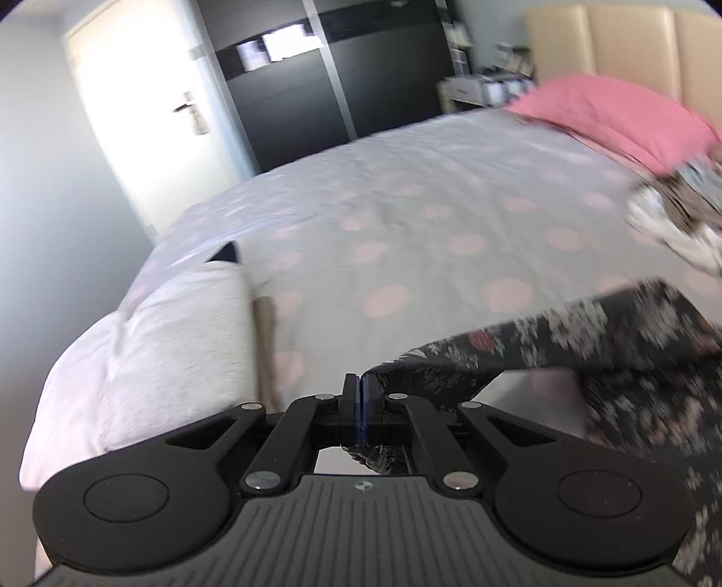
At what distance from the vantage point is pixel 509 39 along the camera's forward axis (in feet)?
4.65

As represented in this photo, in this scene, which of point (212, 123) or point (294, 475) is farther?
point (212, 123)

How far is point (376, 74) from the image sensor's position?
6.434 feet

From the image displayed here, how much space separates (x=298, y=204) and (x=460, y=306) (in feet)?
2.04

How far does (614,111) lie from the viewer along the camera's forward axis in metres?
0.65

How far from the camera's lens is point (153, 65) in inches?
58.80

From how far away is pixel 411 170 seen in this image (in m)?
0.88

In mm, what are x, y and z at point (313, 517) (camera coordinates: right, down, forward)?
(-8, 38, 49)

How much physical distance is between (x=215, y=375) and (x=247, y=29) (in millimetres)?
2332

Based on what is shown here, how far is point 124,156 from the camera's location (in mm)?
1800

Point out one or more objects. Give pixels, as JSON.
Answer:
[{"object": "pink pillow", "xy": [623, 118]}]

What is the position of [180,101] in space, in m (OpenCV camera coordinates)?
(-1.212, -1.338, 1.714)

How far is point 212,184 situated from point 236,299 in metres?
2.09

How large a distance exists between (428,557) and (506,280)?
0.46 metres

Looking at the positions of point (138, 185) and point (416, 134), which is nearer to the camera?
point (416, 134)

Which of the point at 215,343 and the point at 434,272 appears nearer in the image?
the point at 215,343

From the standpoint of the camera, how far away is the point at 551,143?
82.5cm

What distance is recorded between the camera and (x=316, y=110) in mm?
2038
